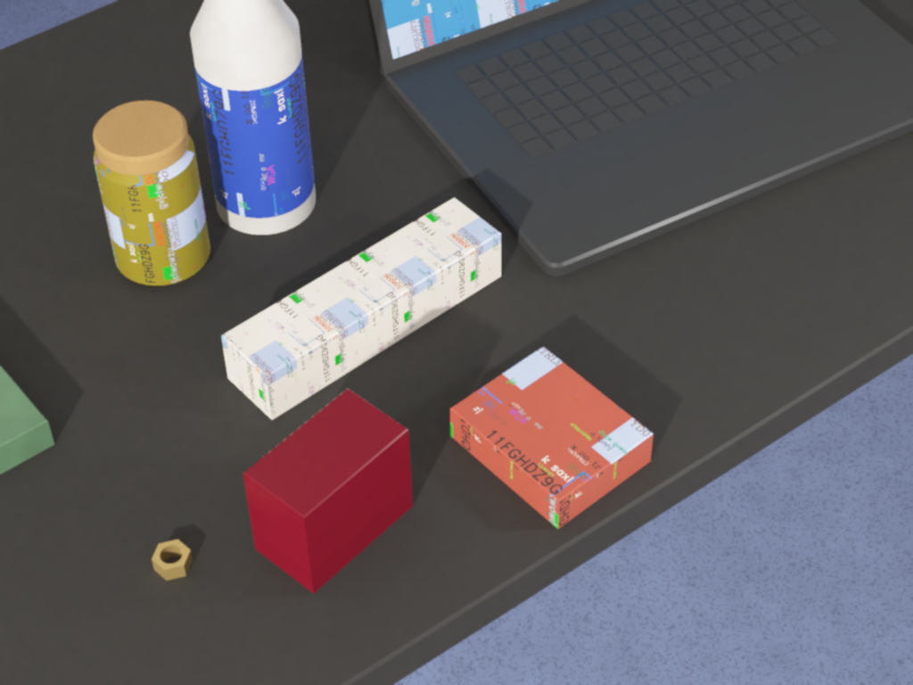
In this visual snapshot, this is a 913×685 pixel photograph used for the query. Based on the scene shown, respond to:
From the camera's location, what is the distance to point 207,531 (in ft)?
3.400

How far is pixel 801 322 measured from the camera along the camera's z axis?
1143 millimetres

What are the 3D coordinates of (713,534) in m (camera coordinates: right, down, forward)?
(0.308, 0.230, 2.145)

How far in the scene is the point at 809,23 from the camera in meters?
1.335

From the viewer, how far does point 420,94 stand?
4.224 feet

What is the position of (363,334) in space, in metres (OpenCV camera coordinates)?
(-0.058, -0.005, 1.107)

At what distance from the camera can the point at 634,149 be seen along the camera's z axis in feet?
4.076

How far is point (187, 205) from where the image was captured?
3.718ft

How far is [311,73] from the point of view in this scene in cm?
132.5

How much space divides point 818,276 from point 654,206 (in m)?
0.118

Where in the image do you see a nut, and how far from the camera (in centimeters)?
[168, 552], 102.1 centimeters

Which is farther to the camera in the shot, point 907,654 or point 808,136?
point 907,654

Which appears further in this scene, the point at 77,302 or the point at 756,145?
the point at 756,145

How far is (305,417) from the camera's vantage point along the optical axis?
1.094 metres

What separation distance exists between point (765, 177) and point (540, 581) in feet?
1.160

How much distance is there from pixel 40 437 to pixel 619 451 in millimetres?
345

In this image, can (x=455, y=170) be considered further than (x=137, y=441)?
Yes

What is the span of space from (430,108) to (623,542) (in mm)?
978
